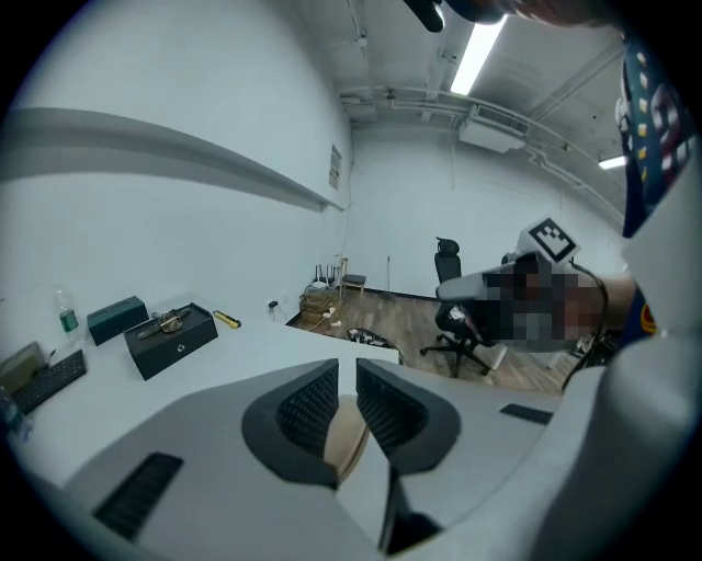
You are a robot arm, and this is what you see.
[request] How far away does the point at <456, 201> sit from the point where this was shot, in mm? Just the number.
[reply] 2275
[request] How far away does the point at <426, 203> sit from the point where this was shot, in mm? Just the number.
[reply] 2416
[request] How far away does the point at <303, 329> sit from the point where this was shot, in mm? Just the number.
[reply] 1748
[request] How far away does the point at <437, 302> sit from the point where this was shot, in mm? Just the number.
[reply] 2700
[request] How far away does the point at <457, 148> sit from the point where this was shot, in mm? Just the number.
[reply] 2023
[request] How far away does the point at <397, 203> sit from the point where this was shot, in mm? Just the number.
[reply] 2527
